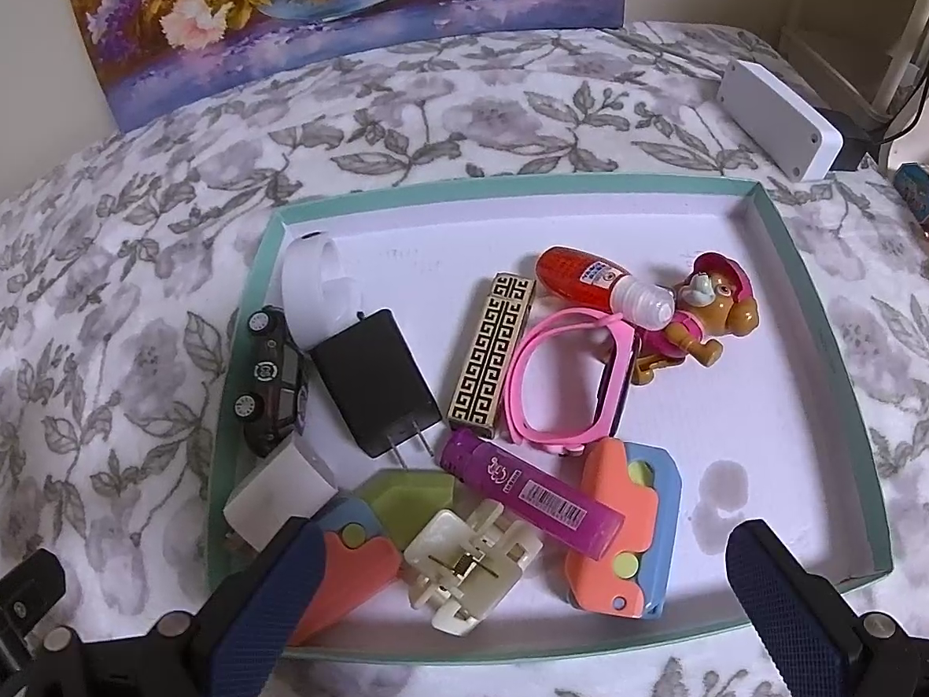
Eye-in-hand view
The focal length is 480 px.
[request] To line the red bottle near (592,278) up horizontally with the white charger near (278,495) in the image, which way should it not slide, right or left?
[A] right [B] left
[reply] [A] right
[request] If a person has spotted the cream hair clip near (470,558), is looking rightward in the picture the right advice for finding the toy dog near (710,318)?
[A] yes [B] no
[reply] [A] yes
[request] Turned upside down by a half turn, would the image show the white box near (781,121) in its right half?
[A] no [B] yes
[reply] [A] no
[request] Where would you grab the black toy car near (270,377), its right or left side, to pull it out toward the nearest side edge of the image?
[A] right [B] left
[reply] [B] left
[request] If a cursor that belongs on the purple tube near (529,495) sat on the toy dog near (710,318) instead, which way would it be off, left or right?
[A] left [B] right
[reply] [B] right
